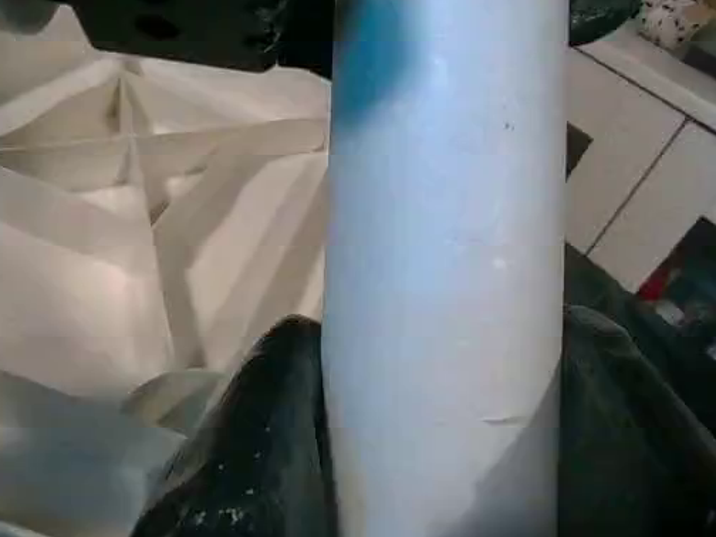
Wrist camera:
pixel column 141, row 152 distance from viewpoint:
0.396 m
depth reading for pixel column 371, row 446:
0.084 m
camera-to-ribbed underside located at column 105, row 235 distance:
0.330 m
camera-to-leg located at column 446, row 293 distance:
0.081 m
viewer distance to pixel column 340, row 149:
0.093 m
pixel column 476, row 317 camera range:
0.081 m
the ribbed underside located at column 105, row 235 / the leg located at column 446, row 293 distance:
0.294 m
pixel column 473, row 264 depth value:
0.081 m
